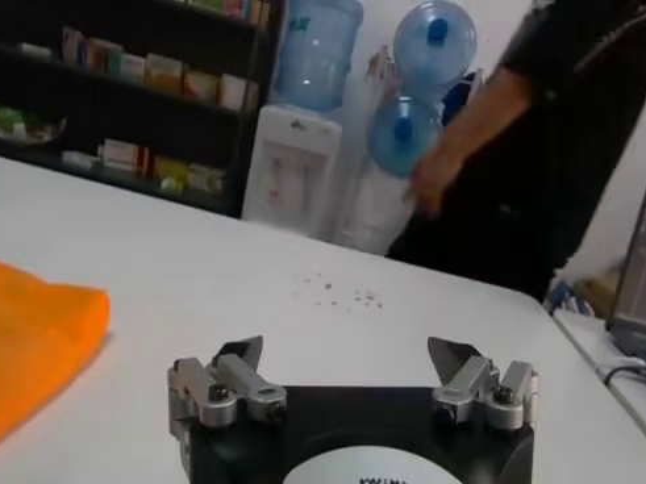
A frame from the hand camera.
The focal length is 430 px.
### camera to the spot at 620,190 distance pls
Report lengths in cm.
188.8 centimetres

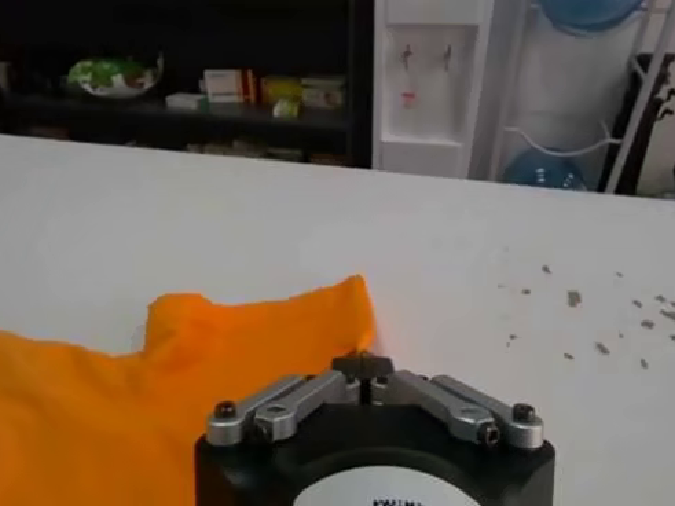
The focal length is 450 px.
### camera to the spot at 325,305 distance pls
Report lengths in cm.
27.5 centimetres

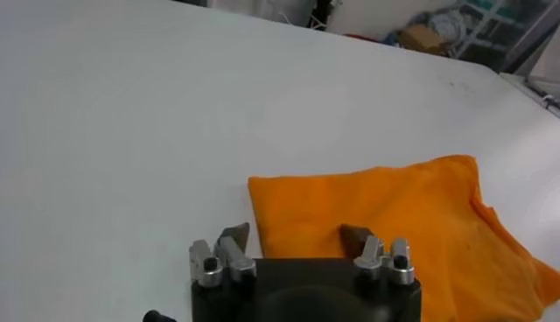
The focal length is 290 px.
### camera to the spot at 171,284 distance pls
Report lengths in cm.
17.6 centimetres

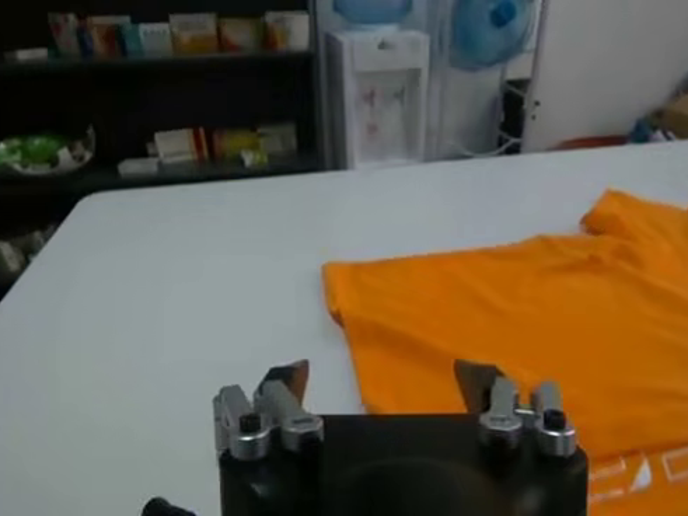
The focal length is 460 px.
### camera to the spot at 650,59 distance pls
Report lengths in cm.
202.6 centimetres

